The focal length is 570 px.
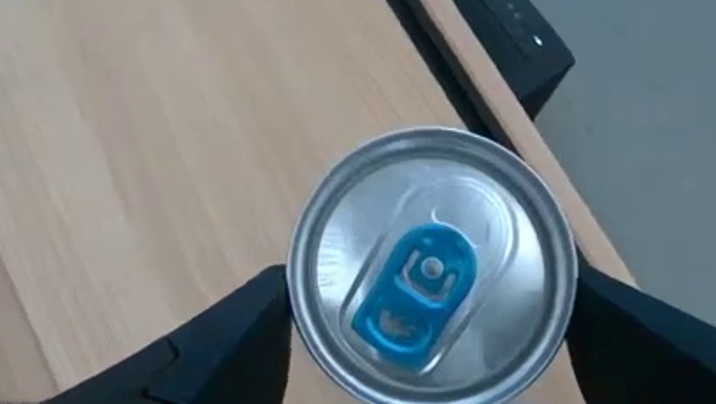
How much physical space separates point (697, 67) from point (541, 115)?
0.362 metres

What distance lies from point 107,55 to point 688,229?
1168mm

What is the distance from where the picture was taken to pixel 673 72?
1177 millimetres

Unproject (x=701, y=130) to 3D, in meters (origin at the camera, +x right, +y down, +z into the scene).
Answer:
(0.717, -0.149, 1.155)

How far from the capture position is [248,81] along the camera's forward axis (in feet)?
0.827

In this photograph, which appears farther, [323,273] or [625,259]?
[625,259]

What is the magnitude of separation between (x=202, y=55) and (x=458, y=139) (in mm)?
180

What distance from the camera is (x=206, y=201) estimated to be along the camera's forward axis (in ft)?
0.797

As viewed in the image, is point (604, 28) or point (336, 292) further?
point (604, 28)

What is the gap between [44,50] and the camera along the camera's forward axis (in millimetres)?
257

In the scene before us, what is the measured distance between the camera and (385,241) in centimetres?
10.5

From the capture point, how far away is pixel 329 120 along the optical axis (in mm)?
248

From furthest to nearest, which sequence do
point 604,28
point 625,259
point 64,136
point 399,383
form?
point 604,28 → point 625,259 → point 64,136 → point 399,383

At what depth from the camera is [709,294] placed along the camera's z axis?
1097 mm

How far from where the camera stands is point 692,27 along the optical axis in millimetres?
1195

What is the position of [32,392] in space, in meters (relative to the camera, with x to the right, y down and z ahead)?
(-0.152, 0.089, 0.274)

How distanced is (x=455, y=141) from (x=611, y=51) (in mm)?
1240

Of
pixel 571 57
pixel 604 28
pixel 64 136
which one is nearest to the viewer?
pixel 64 136

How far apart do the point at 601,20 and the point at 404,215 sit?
4.178ft

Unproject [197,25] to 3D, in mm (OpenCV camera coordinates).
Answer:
(-72, -79, 257)

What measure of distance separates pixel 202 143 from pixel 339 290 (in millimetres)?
161

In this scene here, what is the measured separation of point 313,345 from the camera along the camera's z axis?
0.333 feet

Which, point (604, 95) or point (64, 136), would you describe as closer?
point (64, 136)
